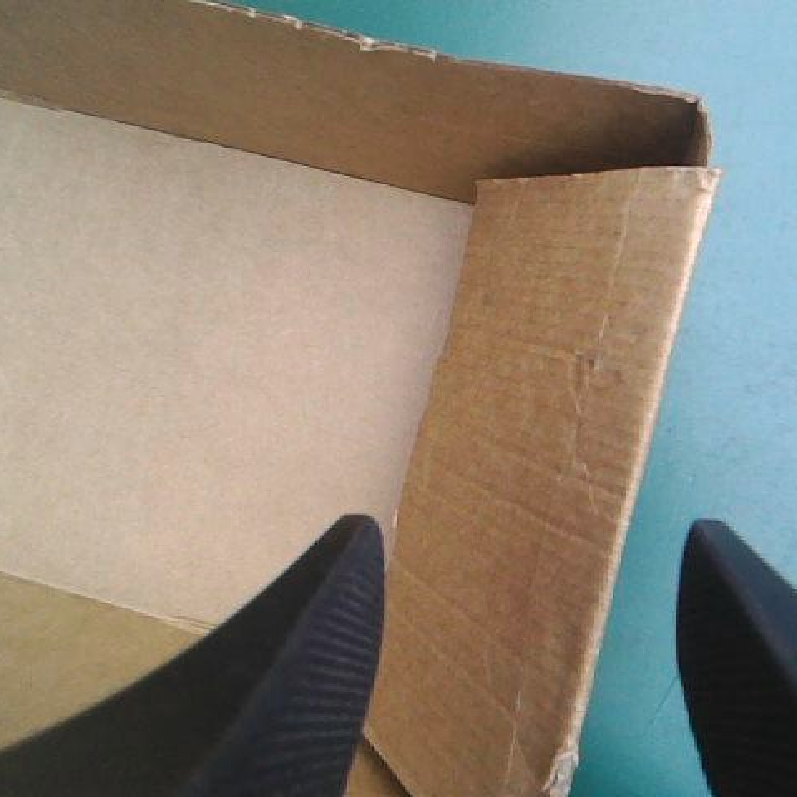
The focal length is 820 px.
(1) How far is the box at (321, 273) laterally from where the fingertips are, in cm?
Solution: 7.5 cm left
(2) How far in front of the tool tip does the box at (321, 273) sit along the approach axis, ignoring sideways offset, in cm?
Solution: 19.1 cm
